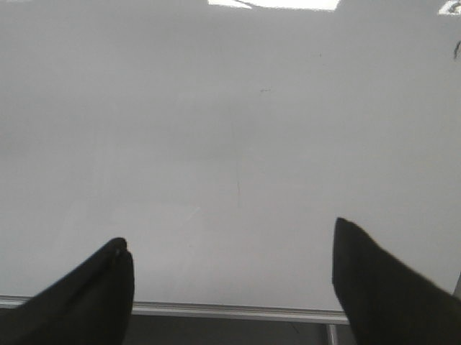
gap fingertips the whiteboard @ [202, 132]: 222 mm
